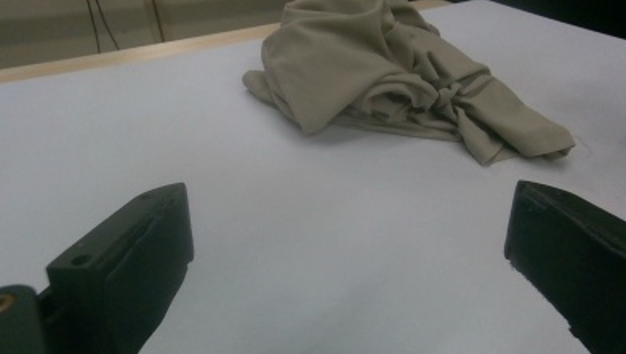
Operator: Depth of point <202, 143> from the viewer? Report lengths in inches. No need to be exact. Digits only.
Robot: 10
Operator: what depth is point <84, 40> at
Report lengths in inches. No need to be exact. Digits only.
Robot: 48
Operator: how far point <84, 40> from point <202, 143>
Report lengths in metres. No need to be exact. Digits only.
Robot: 1.29
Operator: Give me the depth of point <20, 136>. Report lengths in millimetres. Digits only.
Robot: 263
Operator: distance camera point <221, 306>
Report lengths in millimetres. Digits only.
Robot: 165
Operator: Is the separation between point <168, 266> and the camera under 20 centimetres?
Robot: yes
